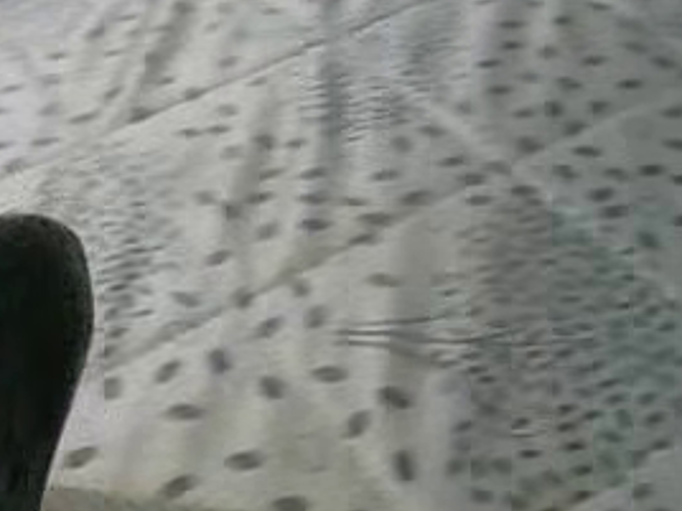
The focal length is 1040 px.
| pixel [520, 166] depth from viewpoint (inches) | 12.8 |
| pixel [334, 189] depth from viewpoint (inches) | 12.7 |
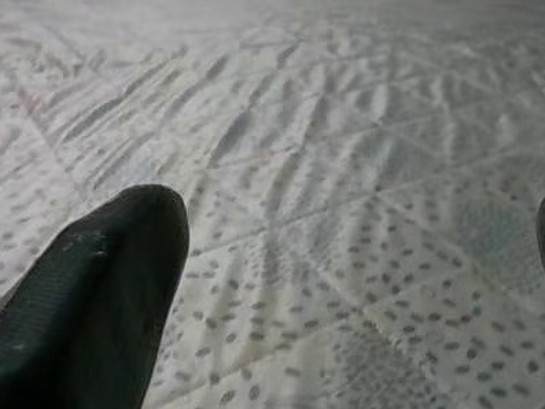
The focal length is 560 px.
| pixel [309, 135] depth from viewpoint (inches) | 21.2 |
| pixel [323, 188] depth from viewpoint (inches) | 17.9 |
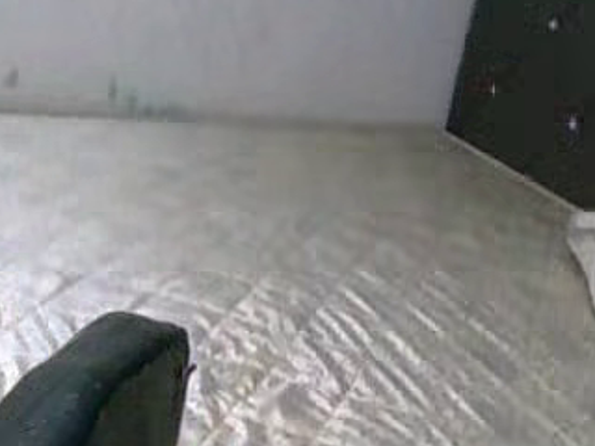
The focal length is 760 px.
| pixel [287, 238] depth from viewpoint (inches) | 46.1 |
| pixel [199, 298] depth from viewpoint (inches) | 37.8 |
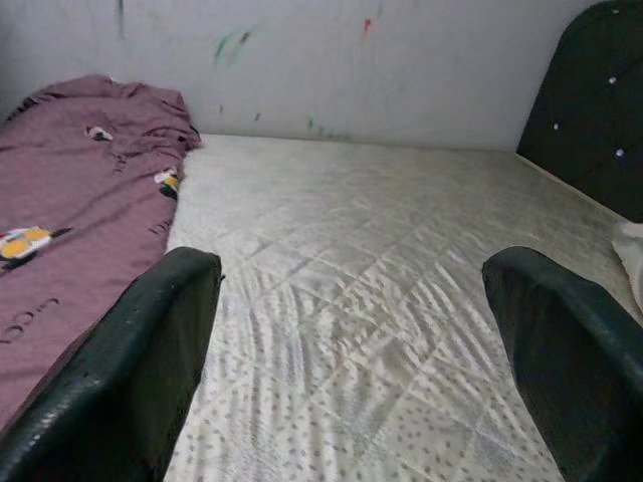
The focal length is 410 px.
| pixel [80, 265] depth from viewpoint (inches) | 25.6 |
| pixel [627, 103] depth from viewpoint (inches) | 45.9 |
